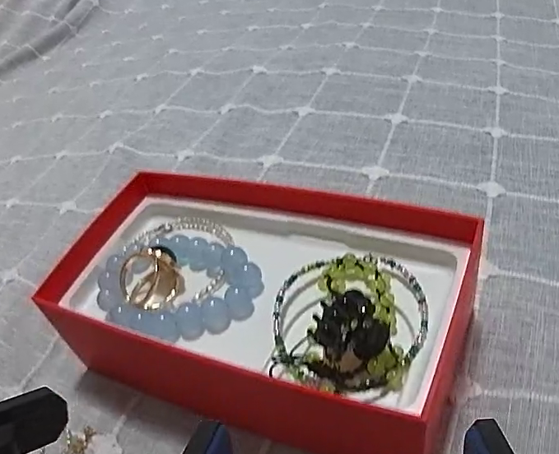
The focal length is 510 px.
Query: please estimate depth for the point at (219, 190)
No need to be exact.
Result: 27 cm
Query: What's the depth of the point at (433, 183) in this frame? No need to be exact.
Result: 32 cm
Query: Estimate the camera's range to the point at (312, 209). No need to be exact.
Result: 25 cm
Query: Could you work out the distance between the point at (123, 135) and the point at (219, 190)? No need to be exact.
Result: 23 cm
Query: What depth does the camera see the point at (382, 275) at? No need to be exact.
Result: 21 cm
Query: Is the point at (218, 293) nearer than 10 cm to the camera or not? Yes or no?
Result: no
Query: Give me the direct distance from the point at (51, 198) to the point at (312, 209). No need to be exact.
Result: 26 cm
